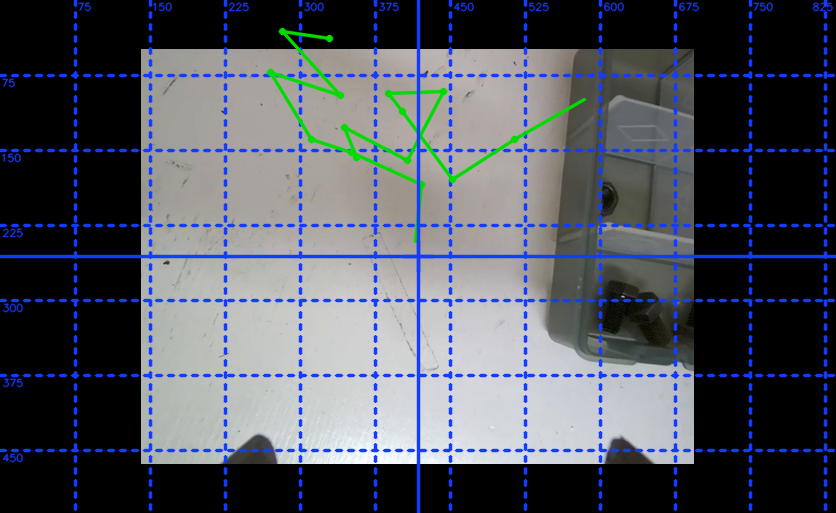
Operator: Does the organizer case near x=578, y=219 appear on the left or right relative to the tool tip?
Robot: right
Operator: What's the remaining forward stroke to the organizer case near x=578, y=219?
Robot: around 5.0 inches
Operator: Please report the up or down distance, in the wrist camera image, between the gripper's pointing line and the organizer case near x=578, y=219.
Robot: up 0.9 inches
